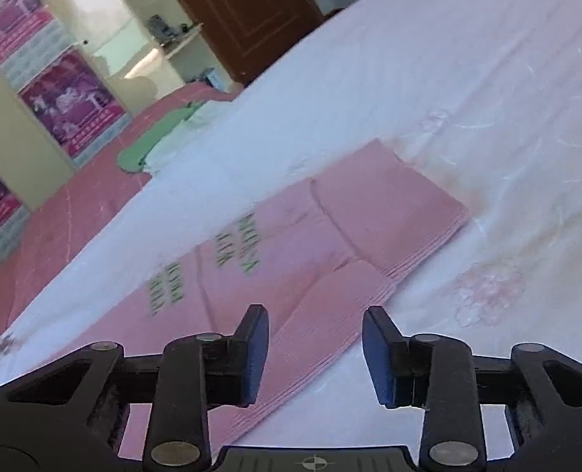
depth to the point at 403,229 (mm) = 193
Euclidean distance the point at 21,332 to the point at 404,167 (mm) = 331
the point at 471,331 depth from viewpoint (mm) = 146
